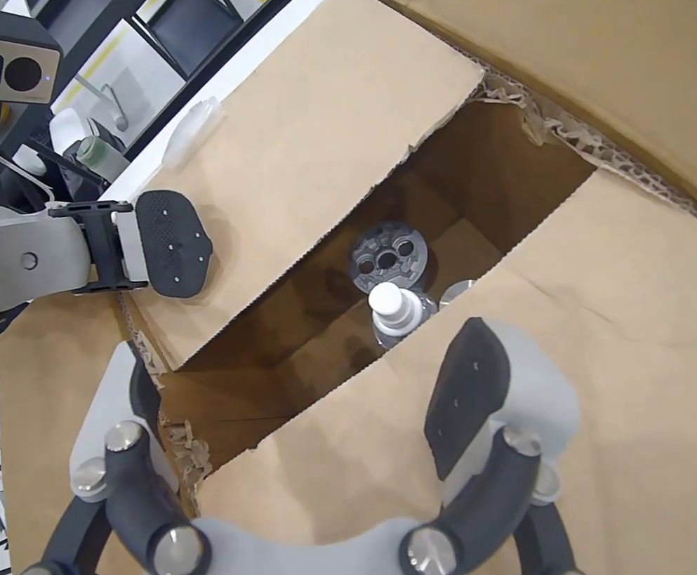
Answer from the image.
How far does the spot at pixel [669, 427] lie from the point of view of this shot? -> 103 mm
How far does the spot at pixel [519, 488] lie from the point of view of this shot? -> 67 mm
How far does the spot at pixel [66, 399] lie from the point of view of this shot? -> 179 mm
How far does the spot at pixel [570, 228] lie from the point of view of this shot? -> 132 mm
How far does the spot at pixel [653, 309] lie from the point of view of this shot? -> 115 mm
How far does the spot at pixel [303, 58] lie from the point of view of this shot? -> 197 mm
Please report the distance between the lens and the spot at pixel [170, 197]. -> 177 mm
